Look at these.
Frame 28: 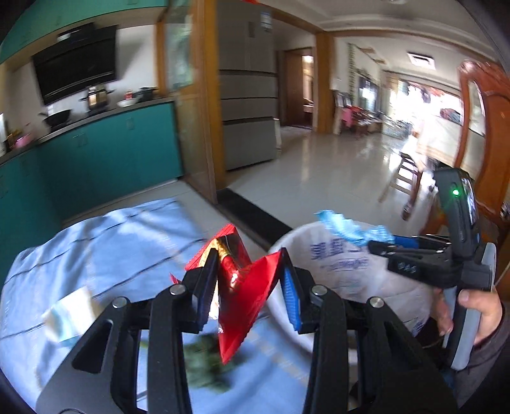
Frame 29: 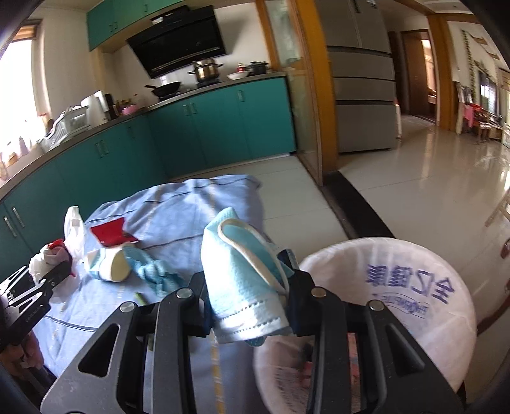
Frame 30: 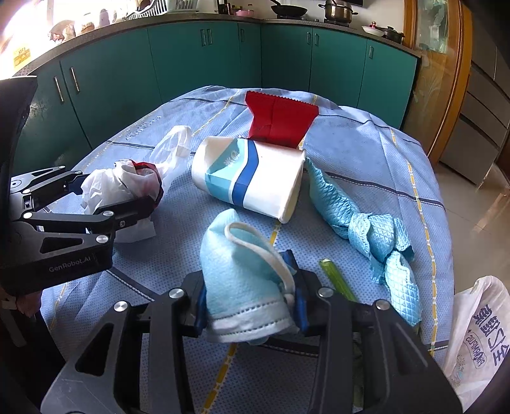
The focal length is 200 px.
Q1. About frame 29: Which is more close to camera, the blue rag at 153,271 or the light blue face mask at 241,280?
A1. The light blue face mask.

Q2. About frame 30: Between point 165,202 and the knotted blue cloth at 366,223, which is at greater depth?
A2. Point 165,202.

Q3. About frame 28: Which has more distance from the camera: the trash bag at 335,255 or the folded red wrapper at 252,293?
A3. The trash bag.

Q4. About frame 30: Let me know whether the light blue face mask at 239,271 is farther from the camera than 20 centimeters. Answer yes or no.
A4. No.

